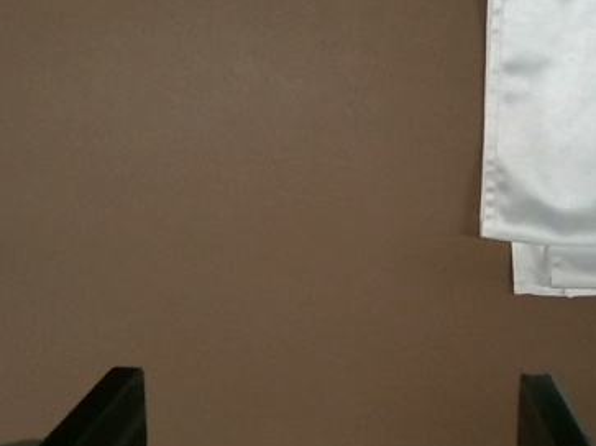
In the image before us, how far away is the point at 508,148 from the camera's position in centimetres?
54.3

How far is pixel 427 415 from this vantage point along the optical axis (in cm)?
60.1

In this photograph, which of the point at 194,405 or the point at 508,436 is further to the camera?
the point at 194,405

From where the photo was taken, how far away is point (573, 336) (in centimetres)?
56.2

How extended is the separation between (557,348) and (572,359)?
17mm

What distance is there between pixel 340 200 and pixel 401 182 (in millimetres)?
58

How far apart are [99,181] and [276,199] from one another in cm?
17.2

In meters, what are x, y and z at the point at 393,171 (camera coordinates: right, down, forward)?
(0.087, -0.047, 0.571)

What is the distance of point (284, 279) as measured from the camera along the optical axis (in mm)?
607

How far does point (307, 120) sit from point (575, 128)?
239 millimetres

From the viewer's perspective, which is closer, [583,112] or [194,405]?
[583,112]

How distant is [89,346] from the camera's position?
65.6 centimetres

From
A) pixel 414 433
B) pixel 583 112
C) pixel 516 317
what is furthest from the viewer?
pixel 414 433

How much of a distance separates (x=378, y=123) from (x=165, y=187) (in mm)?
210

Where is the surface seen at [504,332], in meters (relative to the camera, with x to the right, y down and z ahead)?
(0.189, 0.099, 0.574)

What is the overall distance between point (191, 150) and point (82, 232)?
134 millimetres

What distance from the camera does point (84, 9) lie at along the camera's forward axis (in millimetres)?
603

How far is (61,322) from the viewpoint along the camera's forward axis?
658 millimetres

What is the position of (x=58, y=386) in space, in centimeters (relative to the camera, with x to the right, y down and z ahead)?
(-23.2, 15.8, 66.9)

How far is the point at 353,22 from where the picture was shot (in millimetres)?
556

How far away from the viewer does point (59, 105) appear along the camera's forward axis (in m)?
0.623

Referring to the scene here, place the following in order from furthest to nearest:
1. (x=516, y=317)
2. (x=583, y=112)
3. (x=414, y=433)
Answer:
(x=414, y=433), (x=516, y=317), (x=583, y=112)
